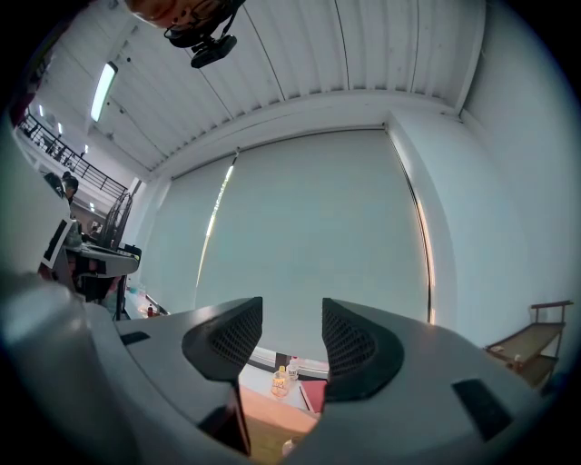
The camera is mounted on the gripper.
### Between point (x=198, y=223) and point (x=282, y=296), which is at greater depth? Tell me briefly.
Point (x=198, y=223), by depth.

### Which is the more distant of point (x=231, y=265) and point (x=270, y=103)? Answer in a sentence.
Point (x=270, y=103) lies farther out.

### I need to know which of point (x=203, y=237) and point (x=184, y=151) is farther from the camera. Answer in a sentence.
I think point (x=184, y=151).

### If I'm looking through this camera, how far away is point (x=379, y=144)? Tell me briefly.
Roughly 3.4 ft.

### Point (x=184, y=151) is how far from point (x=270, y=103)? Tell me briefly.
Approximately 5.1 ft.

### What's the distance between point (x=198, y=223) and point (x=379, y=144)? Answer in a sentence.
That's roughly 6.6 ft.

